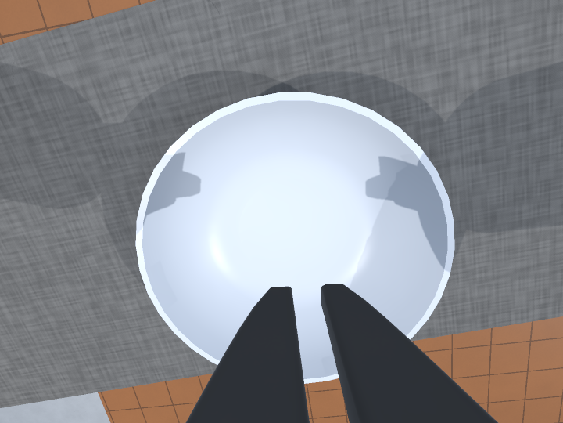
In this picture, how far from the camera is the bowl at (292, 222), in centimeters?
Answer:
around 18.2 cm
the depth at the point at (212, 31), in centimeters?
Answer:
around 15.7 cm
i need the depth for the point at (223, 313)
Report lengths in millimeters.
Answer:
around 184 mm
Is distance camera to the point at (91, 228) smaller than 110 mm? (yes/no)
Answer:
no
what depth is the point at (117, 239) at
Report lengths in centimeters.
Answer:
around 19.3 cm
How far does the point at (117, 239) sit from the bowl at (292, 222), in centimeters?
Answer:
around 10.3 cm
